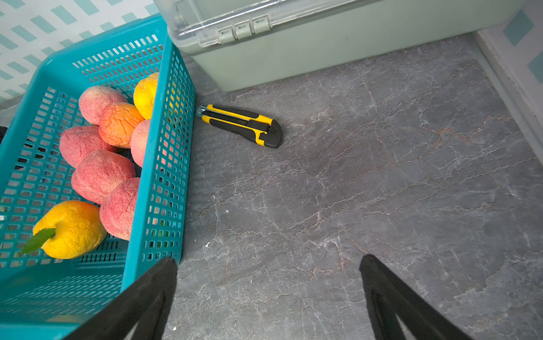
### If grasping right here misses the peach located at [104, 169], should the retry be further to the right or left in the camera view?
left

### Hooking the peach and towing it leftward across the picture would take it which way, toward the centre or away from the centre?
away from the centre

